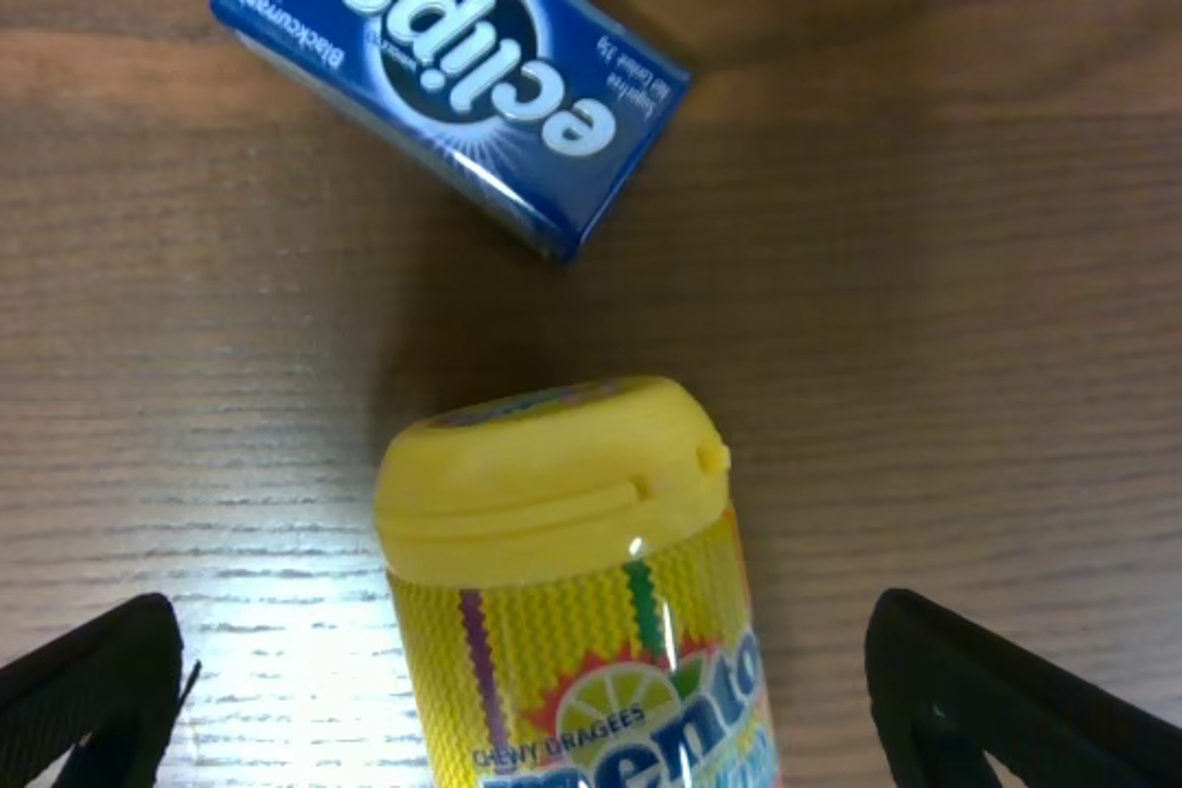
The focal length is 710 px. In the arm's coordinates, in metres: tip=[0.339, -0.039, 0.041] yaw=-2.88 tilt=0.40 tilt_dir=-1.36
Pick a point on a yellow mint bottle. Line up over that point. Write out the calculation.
Yellow mint bottle: pixel (565, 592)
Where the gripper would land: (512, 651)
Gap right in the picture ≈ 0.006 m
Gap up in the picture ≈ 0.009 m
Picture right, in the arm's axes = (cos(yaw), sin(yaw)) = (cos(-2.88), sin(-2.88)) = (-0.966, -0.259)
Picture up, in the arm's axes = (-sin(yaw), cos(yaw)) = (0.259, -0.966)
Move = gap right · picture right + gap up · picture up = 0.006 · (-0.966, -0.259) + 0.009 · (0.259, -0.966) = (-0.003, -0.010) m
Goal = tip + move = (0.339, -0.039) + (-0.003, -0.010) = (0.336, -0.049) m
Distance to move = √((-0.003)² + (-0.010)²) = 0.010 m
Lined up before moving (within 0.02 m)? 0.010 < 0.02, so yes
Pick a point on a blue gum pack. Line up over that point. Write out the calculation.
Blue gum pack: pixel (458, 77)
Where the gripper would land: (512, 651)
Gap right in the picture ≈ -0.010 m
Gap up in the picture ≈ 0.087 m
Picture right, in the arm's axes = (cos(yaw), sin(yaw)) = (cos(-2.88), sin(-2.88)) = (-0.966, -0.259)
Picture up, in the arm's axes = (-sin(yaw), cos(yaw)) = (0.259, -0.966)
Move = gap right · picture right + gap up · picture up = -0.010 · (-0.966, -0.259) + 0.087 · (0.259, -0.966) = (0.032, -0.081) m
Goal = tip + move = (0.339, -0.039) + (0.032, -0.081) = (0.371, -0.120) m
Distance to move = √(0.032² + (-0.081)²) = 0.087 m
Lined up before moving (within 0.02 m)? 0.087 ≥ 0.02, so no
